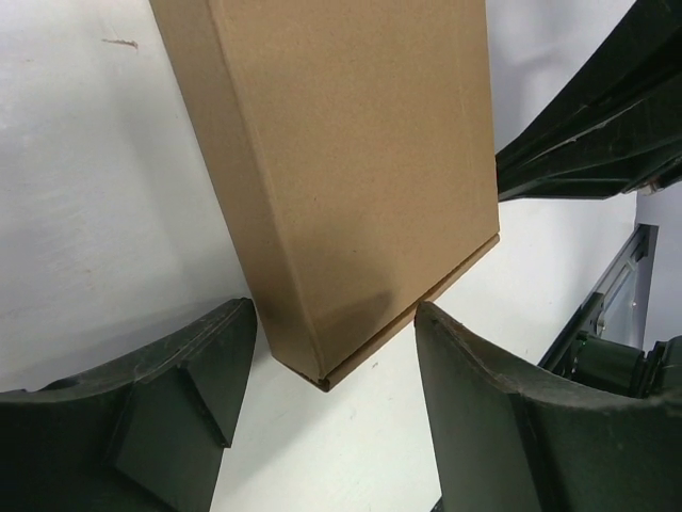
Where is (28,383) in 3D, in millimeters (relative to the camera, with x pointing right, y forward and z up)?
(-85, 110, -33)

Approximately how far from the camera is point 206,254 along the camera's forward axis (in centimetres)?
14.0

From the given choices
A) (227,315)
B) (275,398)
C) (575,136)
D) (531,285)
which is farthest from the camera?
(531,285)

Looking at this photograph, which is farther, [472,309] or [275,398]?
[472,309]

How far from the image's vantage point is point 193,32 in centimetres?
10.5

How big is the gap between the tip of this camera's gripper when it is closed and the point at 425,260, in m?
0.046

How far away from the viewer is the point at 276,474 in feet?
0.587

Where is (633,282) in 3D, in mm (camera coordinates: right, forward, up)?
(441, 632, -34)

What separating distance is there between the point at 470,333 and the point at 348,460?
0.453 feet

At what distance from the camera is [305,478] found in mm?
192

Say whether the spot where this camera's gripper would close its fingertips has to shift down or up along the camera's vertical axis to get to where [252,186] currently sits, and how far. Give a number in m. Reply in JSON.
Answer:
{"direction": "up", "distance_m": 0.037}

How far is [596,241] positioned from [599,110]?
1.046ft

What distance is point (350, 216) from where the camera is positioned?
136 mm

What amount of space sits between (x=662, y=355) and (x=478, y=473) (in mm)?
423

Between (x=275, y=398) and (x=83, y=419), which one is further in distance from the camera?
(x=275, y=398)

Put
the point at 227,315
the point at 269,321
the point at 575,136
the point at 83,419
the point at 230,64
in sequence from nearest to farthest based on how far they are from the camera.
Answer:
the point at 83,419
the point at 230,64
the point at 227,315
the point at 269,321
the point at 575,136

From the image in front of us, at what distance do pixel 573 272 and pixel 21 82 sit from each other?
454 mm

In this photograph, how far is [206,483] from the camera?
0.101m

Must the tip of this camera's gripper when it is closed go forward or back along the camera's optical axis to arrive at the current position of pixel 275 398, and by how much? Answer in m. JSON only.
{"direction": "forward", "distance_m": 0.022}

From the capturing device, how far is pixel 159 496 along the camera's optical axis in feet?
0.259

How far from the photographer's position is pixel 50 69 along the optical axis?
4.04 inches

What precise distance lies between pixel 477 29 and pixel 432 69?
0.039 metres

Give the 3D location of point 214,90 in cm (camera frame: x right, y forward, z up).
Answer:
(-3.4, 10.9, 4.5)

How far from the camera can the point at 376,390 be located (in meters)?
0.219

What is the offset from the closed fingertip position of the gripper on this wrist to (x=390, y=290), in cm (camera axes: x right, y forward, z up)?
(2.1, 0.8, 0.5)

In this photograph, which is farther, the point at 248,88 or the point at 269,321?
the point at 269,321

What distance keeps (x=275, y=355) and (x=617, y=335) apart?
630 mm
